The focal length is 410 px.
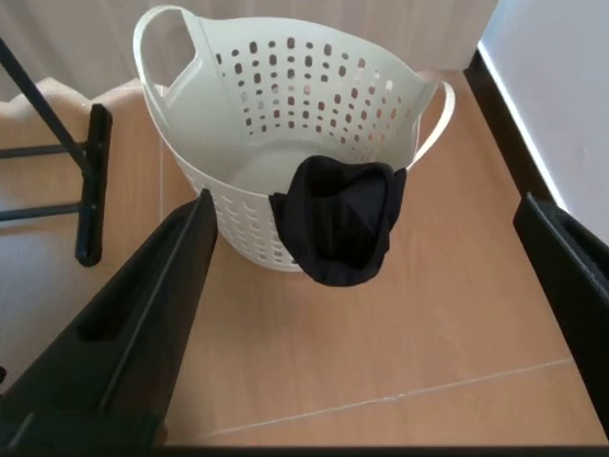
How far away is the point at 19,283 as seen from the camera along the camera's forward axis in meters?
0.819

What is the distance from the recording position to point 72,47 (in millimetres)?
914

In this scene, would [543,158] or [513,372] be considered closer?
[513,372]

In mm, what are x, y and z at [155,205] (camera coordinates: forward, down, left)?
(915, -51, 320)

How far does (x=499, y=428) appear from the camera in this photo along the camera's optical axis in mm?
690

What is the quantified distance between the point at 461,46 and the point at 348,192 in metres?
0.768

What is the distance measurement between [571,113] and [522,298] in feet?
1.277

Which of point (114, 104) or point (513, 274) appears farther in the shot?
point (114, 104)

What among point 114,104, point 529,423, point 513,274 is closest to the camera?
point 529,423

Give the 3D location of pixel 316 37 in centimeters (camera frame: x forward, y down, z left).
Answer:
(74.2, -34.6, -2.3)

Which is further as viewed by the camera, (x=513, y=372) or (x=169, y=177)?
(x=169, y=177)

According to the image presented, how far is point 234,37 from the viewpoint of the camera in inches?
28.13

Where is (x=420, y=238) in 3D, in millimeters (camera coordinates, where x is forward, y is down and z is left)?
(877, 21, -254)

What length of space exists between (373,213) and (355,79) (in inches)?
14.57

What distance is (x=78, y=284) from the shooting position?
2.698ft

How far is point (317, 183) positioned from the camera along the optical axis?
527mm

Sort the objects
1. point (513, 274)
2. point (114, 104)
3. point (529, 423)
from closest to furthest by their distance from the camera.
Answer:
point (529, 423)
point (513, 274)
point (114, 104)

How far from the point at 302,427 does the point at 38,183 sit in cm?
75.8

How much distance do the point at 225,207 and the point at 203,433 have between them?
381 millimetres

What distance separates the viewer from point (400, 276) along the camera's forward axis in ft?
2.736

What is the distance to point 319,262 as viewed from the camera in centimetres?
55.7

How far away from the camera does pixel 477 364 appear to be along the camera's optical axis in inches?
29.30

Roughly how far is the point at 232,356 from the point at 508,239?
0.628 m
